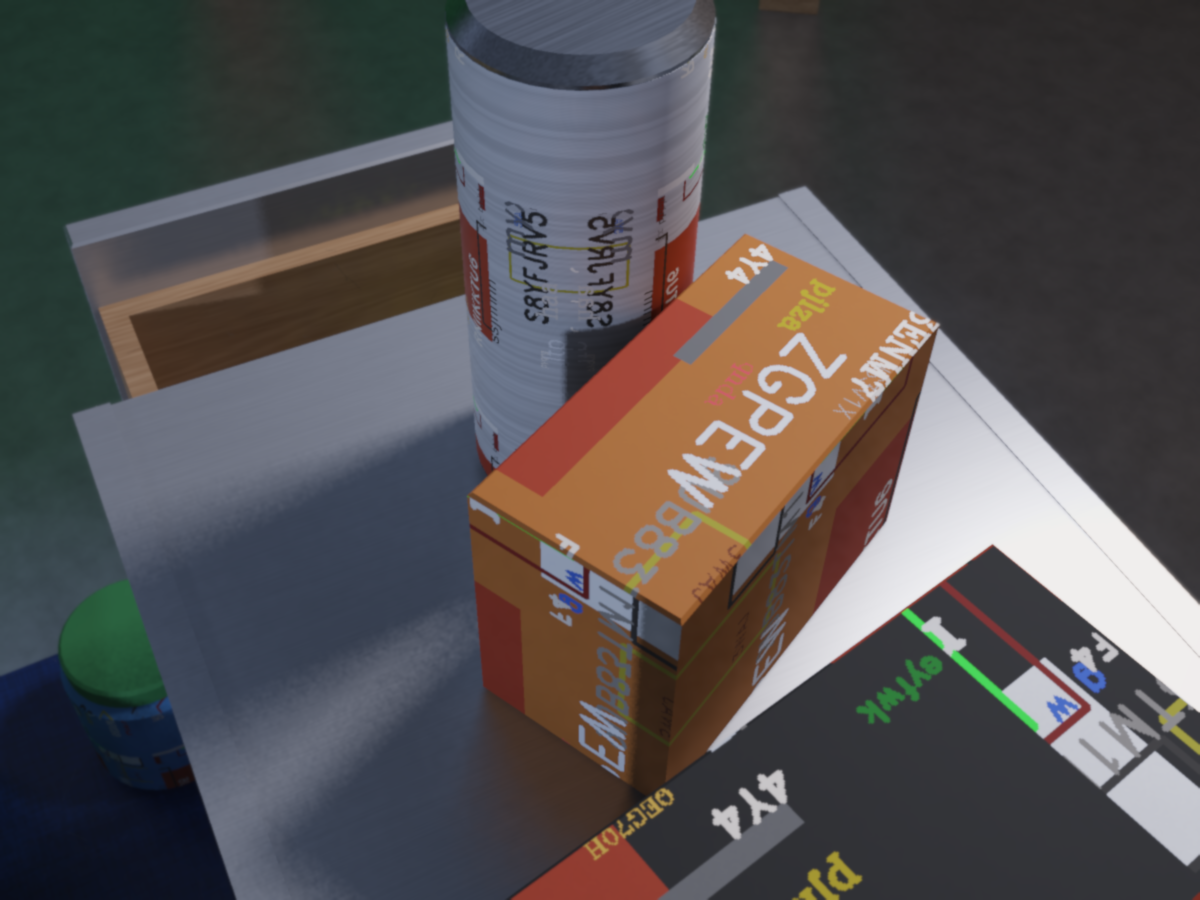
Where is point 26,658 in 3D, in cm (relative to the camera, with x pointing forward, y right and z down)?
(196.1, -79.5, 28.9)

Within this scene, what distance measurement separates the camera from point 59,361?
92.41 inches

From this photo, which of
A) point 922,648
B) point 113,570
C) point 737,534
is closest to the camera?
point 922,648

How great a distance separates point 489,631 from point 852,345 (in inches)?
3.90

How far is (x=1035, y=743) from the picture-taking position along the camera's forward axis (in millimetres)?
230

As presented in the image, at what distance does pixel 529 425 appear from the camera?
1.088ft

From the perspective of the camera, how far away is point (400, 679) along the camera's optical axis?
32.6 centimetres

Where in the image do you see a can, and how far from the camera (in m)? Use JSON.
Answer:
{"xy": [571, 188], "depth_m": 0.277}

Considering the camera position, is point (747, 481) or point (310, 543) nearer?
point (747, 481)

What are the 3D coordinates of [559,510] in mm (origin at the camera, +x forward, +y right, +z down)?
(270, -8, 12)

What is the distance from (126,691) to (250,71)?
2393 mm

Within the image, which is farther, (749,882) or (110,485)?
(110,485)

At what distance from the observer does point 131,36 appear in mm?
2994

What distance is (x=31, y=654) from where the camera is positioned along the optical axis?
77.38 inches

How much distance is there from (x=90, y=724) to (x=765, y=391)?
0.601m

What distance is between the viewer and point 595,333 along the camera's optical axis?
1.005ft

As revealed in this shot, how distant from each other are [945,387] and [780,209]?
0.284 ft

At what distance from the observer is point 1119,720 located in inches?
9.18
